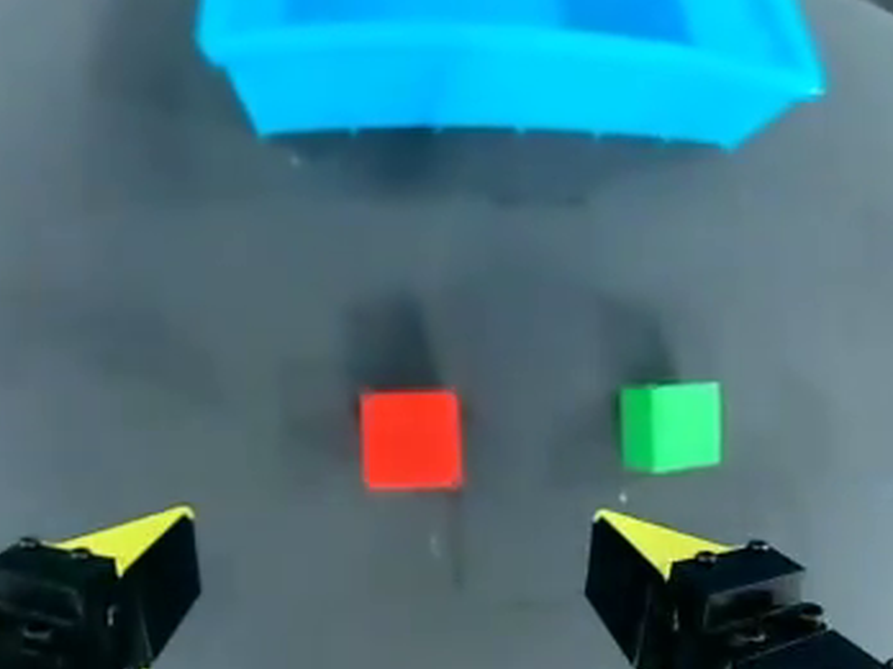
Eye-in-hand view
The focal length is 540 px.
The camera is twenty centimetres above the table.
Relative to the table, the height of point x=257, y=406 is zero centimetres.
